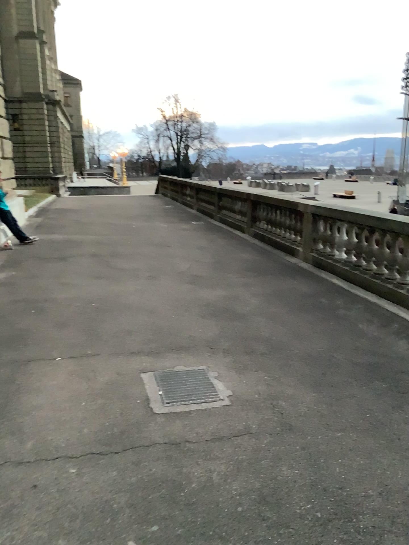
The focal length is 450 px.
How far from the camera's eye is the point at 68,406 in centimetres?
317

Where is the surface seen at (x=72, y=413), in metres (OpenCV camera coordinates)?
(-0.90, 1.00, 3.10)

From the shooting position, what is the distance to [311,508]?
231cm

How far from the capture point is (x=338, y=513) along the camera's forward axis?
2291 millimetres

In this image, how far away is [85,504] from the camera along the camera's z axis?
229 centimetres

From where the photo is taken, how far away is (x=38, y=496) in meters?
2.33

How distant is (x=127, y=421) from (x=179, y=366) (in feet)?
2.98

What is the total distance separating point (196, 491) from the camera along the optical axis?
94.2 inches

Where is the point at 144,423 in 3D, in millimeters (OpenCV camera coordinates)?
(-389, 1040, 2998)

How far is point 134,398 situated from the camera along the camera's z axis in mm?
3311

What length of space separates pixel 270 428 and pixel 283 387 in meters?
0.59

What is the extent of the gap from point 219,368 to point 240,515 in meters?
1.63

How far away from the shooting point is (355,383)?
364cm

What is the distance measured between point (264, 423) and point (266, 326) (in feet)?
6.08

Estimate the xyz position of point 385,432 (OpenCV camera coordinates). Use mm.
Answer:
(1198, 1091, 2984)

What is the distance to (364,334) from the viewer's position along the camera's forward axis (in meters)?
4.68
